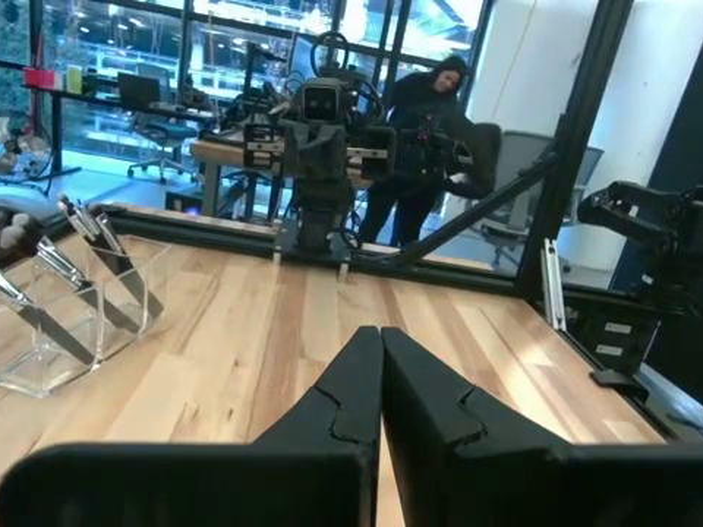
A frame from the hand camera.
Depth of the spot at pixel (664, 388) from the viewer? 238.0cm.
Of the spot at pixel (525, 359) and the spot at pixel (381, 388), which has the smaller depth? The spot at pixel (381, 388).
I'd like the distance from the camera to the spot at pixel (126, 110). 372.9cm.
